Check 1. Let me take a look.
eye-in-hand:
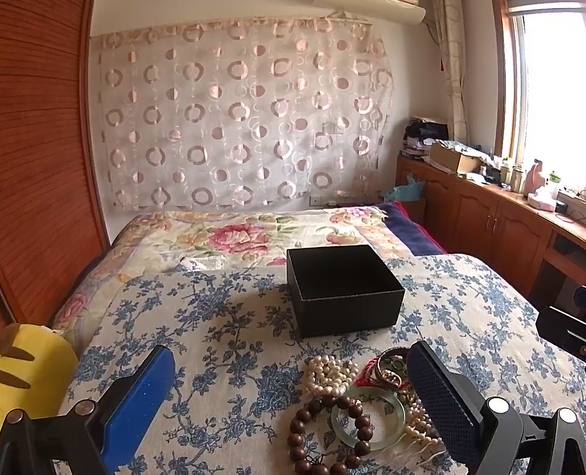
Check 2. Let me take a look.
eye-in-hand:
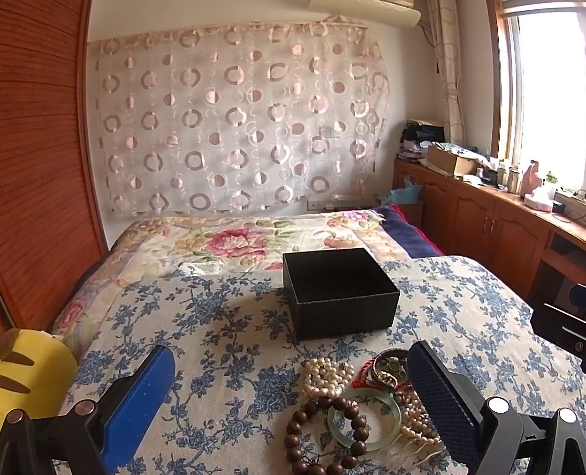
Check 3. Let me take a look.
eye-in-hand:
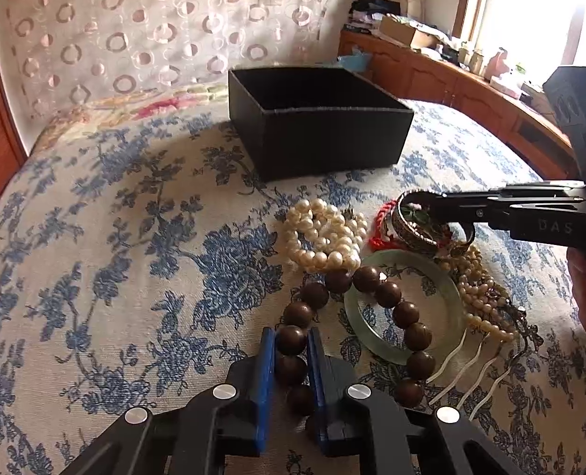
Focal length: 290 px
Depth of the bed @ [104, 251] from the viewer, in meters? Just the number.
0.158
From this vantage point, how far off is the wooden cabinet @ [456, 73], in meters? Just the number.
1.148
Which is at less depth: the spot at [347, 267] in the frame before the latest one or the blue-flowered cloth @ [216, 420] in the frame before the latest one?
blue-flowered cloth @ [216, 420] in the frame before the latest one
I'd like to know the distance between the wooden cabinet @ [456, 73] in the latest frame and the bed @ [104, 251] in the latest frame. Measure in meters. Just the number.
1.639
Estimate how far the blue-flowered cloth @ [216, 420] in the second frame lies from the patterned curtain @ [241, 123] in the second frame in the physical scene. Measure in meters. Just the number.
2.071
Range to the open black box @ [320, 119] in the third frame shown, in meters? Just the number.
0.187
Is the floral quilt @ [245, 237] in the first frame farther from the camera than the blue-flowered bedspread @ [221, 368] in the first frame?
Yes
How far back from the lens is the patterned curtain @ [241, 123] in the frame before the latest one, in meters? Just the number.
2.004
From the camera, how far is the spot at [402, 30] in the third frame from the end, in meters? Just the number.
1.851
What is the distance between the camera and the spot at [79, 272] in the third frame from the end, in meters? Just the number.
0.936
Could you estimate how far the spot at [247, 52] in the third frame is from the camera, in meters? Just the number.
1.740
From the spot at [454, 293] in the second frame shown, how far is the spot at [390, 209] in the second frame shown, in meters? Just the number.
1.243
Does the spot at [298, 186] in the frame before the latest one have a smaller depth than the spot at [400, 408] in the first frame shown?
No
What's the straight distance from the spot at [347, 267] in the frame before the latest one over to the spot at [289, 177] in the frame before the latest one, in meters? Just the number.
1.865
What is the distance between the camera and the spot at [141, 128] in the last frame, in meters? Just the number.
0.274
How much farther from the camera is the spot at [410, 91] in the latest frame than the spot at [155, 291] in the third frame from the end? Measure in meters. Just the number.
1.071
